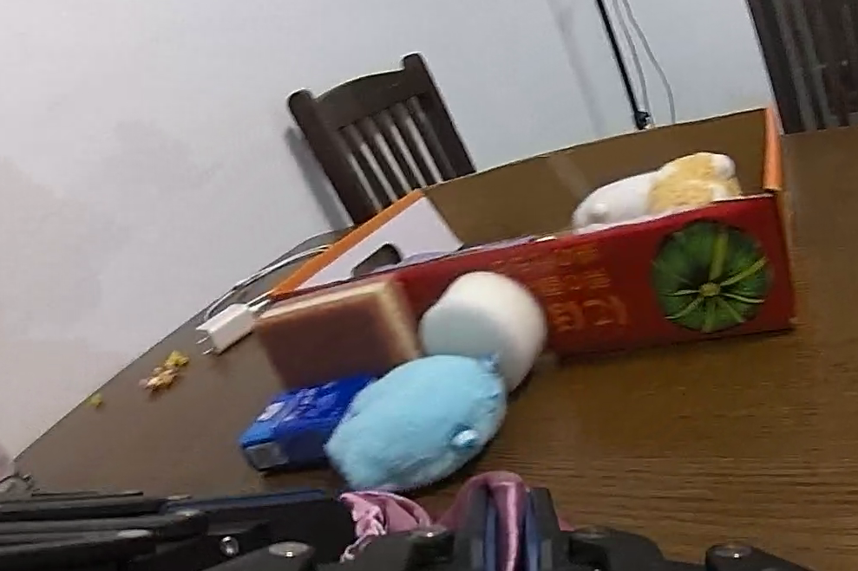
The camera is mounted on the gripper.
Query: Does the light-blue plush measure under 0.04 metres across?
Result: No
Query: The orange-red cardboard box seen at x=704, y=271 stays where it is. Does the blue pack need to be moved left or right to reach it?
Result: Right
Query: Is the light-blue plush positioned on the right or on the left of the orange-red cardboard box seen at x=704, y=271, as seen in the image?
Result: Left
Query: In screen terms, is the orange-red cardboard box seen at x=704, y=271 up or down from the light-blue plush?
Result: Up
Query: vertically in the picture, does the orange-red cardboard box seen at x=704, y=271 go down or up to reach the blue pack?
Result: Down
